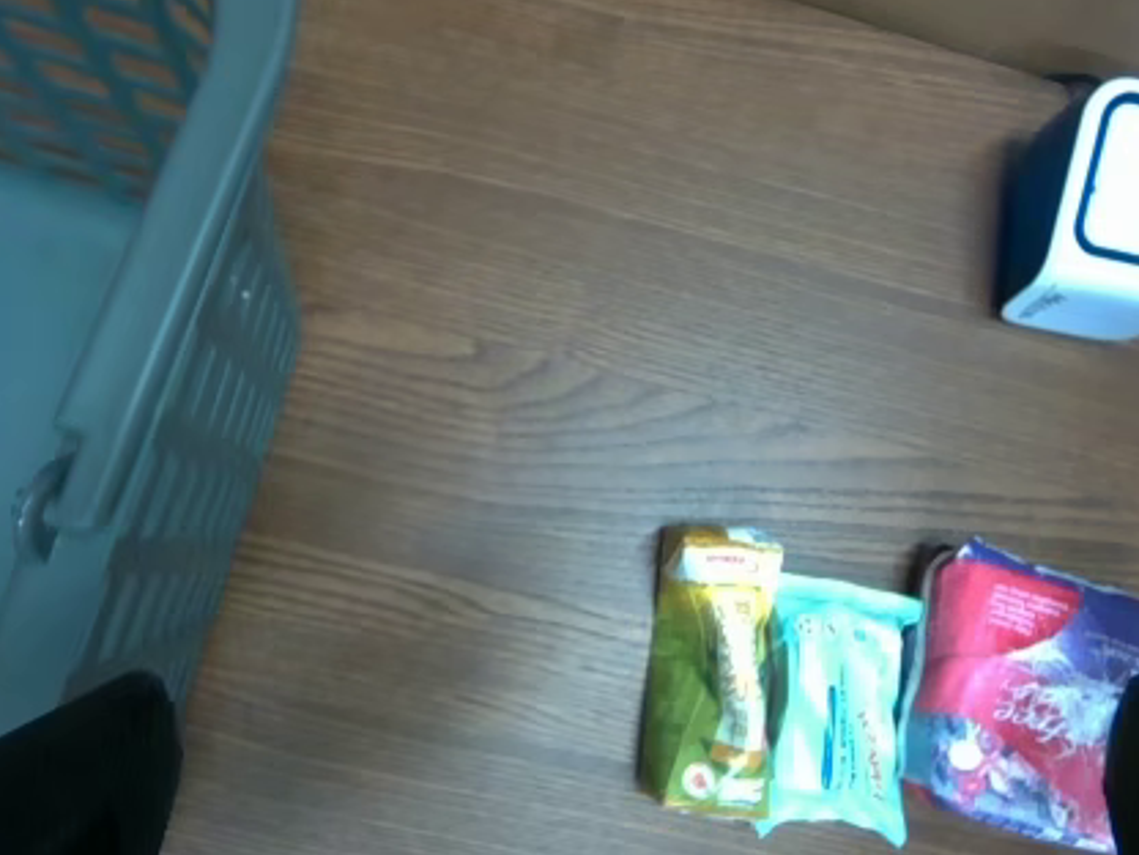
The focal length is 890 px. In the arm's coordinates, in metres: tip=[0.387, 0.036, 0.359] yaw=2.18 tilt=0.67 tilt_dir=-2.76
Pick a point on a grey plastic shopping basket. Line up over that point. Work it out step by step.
Grey plastic shopping basket: pixel (26, 300)
Going straight down, the gripper lands at: (493, 610)
Offset right in the image ≈ -0.230 m
Offset up in the image ≈ 0.144 m
Image right, in the arm's axes = (cos(yaw), sin(yaw)) = (cos(2.18), sin(2.18)) = (-0.572, 0.820)
Image up, in the arm's axes = (-sin(yaw), cos(yaw)) = (-0.820, -0.572)
Move = offset right · image right + offset up · image up = -0.230 · (-0.572, 0.820) + 0.144 · (-0.820, -0.572) = (0.013, -0.271) m
Goal = tip + move = (0.387, 0.036) + (0.013, -0.271) = (0.400, -0.235) m
Distance to move = √(0.013² + (-0.271)²) = 0.271 m
Lined up already (within 0.02 m)? 0.271 ≥ 0.02, so no
